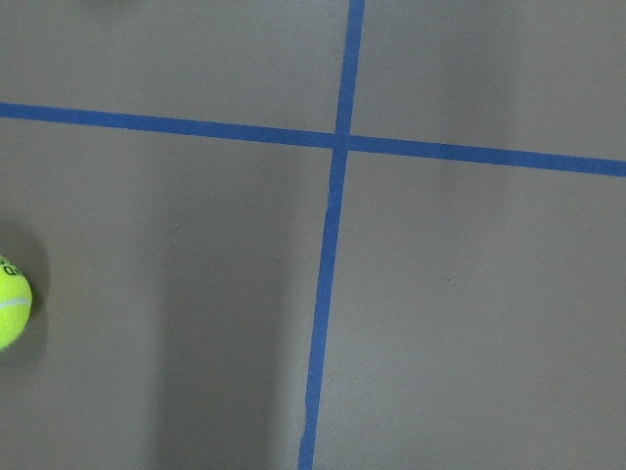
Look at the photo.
### what depth is point <221, 146> at
Options: 30.9 centimetres | 48.9 centimetres
30.9 centimetres

### How far is point <513, 230> to point <307, 36>?
Options: 48.3 centimetres | 18.8 centimetres | 77.3 centimetres | 30.1 centimetres
18.8 centimetres

### Say whether point <614, 270> is located less than 20 centimetres from the camera that shot this.
Options: No | Yes
No

### Please estimate how far point <614, 270> lies from point <67, 190>.
Options: 68.6 centimetres | 20.7 centimetres | 124.9 centimetres | 37.7 centimetres
37.7 centimetres

### Please report the distance between the lens and point <513, 230>.
Options: 64.4 centimetres | 138.2 centimetres | 296.7 centimetres | 30.0 centimetres
30.0 centimetres

### In the actual world, point <579, 81> is how far from point <221, 146>?
Options: 23.9 centimetres | 15.2 centimetres | 37.4 centimetres | 58.7 centimetres
23.9 centimetres

